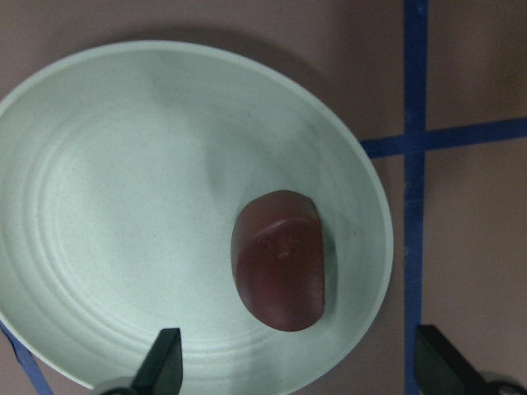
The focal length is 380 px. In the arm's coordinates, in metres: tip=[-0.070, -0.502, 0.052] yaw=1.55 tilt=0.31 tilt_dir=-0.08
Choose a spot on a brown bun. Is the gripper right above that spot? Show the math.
Brown bun: pixel (280, 258)
Spot straight below the gripper: (293, 316)
Offset right in the image ≈ -0.007 m
Offset up in the image ≈ 0.031 m
Image right, in the arm's axes = (cos(yaw), sin(yaw)) = (cos(1.55), sin(1.55)) = (0.021, 1.000)
Image up, in the arm's axes = (-sin(yaw), cos(yaw)) = (-1.000, 0.021)
Move = offset right × image right + offset up × image up = -0.007 × (0.021, 1.000) + 0.031 × (-1.000, 0.021) = (-0.031, -0.006) m
Target = tip + move = (-0.070, -0.502) + (-0.031, -0.006) = (-0.101, -0.508) m
Distance to move = √((-0.031)² + (-0.006)²) = 0.032 m
Lined up (within 0.02 m)? 0.032 ≥ 0.02, so no
